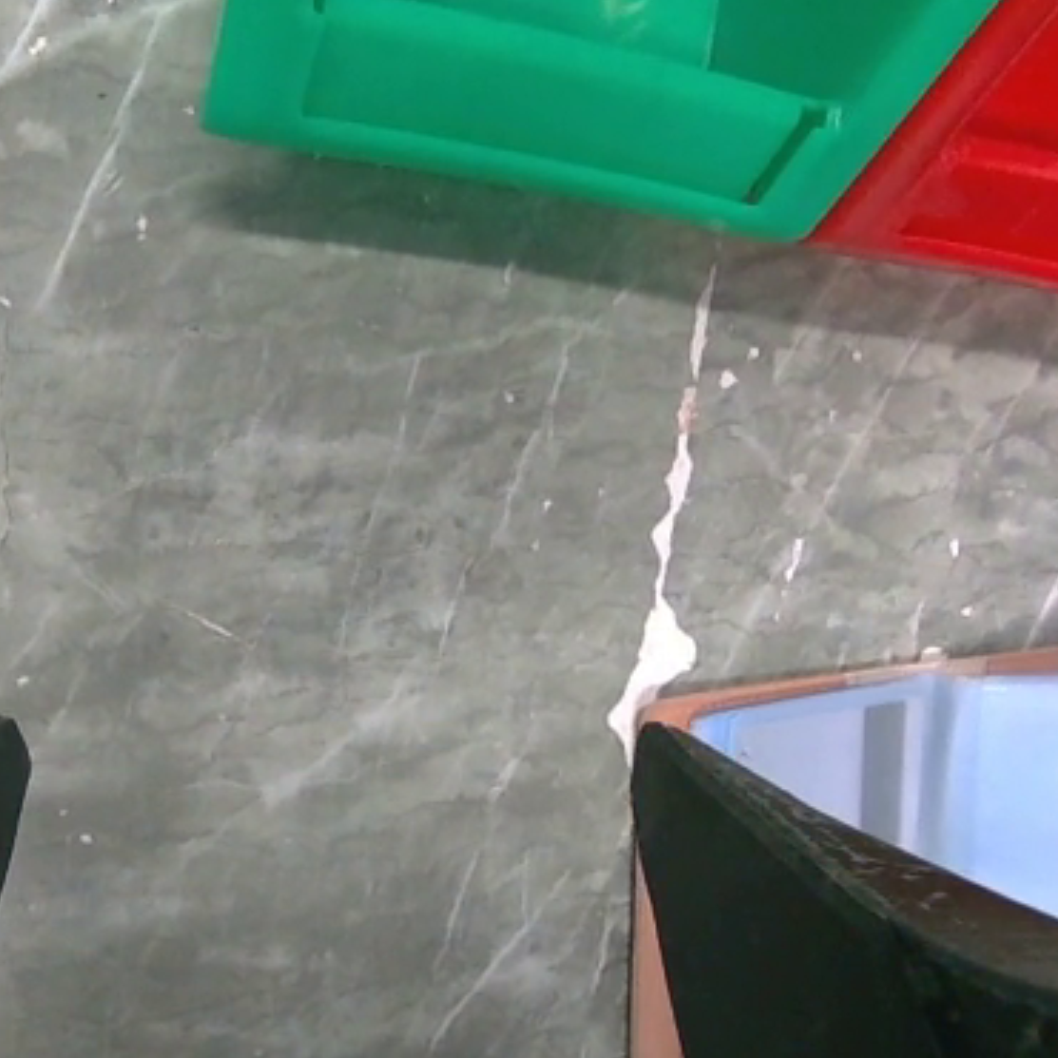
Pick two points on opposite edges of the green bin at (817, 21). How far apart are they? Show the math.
True size: about 12.2 cm
Edge pixels: (212, 81), (931, 81)
Size in the image = 931 - 212 = 719 px
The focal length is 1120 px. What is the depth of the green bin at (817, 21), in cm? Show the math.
Depth = focal length * true size / size in the image = 1120 * 12.2 / 719 = 19.0 cm
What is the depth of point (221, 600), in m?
0.230
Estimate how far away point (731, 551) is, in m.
0.263
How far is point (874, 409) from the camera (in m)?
0.268
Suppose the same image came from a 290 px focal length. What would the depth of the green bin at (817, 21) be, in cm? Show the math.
Depth = focal length * true size / size in the image = 290 * 12.2 / 719 = 4.9 cm
